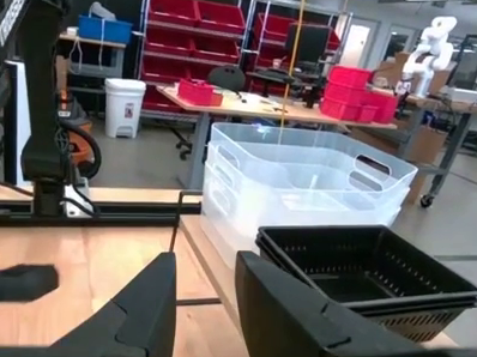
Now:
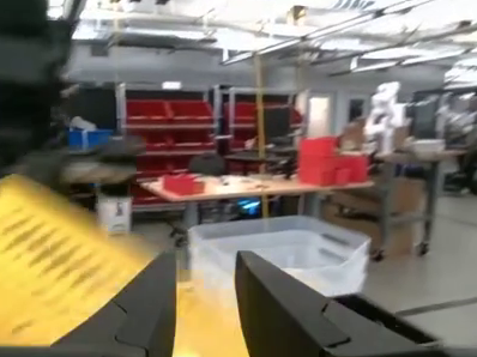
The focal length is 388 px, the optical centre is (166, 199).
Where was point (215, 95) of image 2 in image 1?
[250, 2]
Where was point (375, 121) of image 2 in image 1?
[418, 59]
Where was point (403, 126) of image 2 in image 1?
[445, 70]
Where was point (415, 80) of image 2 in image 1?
[470, 22]
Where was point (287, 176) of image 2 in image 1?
[308, 105]
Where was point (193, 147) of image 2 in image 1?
[216, 57]
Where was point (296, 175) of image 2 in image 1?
[318, 105]
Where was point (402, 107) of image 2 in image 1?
[451, 47]
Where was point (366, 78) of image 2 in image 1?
[417, 11]
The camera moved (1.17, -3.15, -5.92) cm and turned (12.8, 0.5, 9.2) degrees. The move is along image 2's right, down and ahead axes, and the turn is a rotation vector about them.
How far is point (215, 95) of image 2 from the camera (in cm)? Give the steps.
Match in image 1: (250, 2)
Lens distortion: small
With the camera's turn undone = (250, 2) rotated by (-12.8, -0.5, -9.2) degrees = (216, 92)
Disparity in y = 92 - 95 = -3 px, too small to triangulate
Estimated depth ≈ 464.6 cm
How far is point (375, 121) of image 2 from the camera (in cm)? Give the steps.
Match in image 1: (418, 59)
Lens distortion: small
With the camera's turn undone = (418, 59) rotated by (-12.8, -0.5, -9.2) degrees = (381, 116)
Disparity in x = 381 - 375 = 6 px, too small to triangulate
Estimated depth ≈ 315.4 cm
